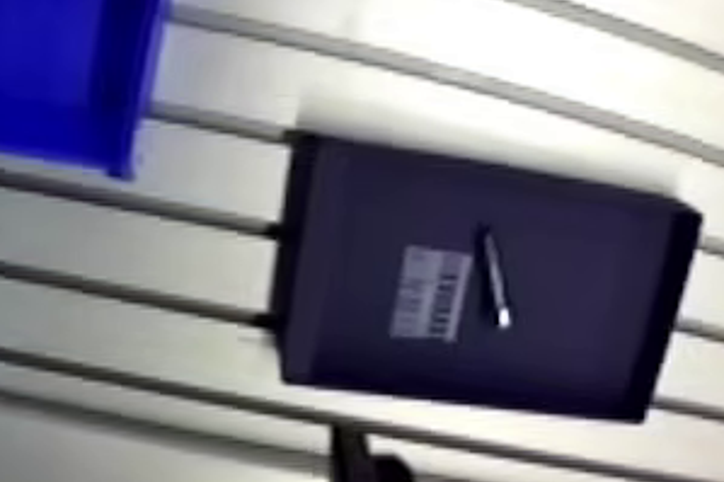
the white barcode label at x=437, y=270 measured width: 0.036 m
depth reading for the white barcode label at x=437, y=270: 0.484 m
